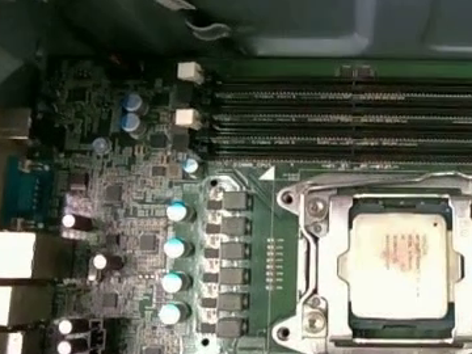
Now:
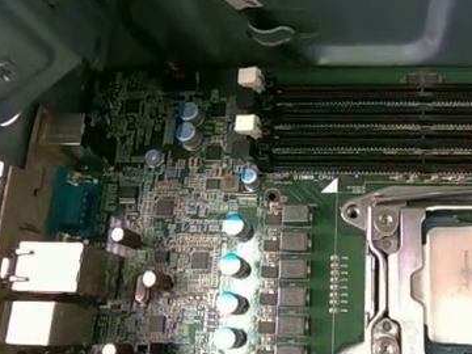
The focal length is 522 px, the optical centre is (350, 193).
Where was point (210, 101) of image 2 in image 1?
[154, 91]
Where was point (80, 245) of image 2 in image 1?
[32, 235]
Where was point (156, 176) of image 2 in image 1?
[105, 163]
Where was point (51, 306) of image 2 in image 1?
[9, 289]
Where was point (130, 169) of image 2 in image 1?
[79, 156]
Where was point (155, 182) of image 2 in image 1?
[104, 169]
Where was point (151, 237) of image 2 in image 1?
[102, 221]
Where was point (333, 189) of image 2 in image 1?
[270, 176]
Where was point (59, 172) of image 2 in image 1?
[10, 161]
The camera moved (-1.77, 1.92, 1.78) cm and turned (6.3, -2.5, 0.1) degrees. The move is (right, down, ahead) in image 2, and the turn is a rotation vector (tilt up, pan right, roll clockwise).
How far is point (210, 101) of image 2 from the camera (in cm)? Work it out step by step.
Match in image 1: (154, 91)
Lens distortion: small
Without the rotation = (154, 91) rotated by (-6.3, 2.5, -0.1) degrees = (182, 151)
Disparity in y = 151 - 101 = 50 px
Pixels from centre = 151 - 193 = -42 px
Depth = (focal length * move down - pixels from centre * move ahead) / disparity = (522 * 1.92 - (-42) * 1.78) / 50 = (1002.24 - (-74.76)) / 50 = 1077 / 50 = 21.5 cm
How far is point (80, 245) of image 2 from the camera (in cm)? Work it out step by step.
Match in image 1: (32, 235)
Lens distortion: small
Without the rotation = (32, 235) rotated by (-6.3, 2.5, -0.1) degrees = (58, 292)
Disparity in y = 292 - 245 = 47 px
Pixels from centre = 292 - 193 = 99 px
Depth = (focal length * move down - pixels from centre * move ahead) / disparity = (522 * 1.92 - 99 * 1.78) / 47 = (1002.24 - 176.22) / 47 = 826.02 / 47 = 17.6 cm
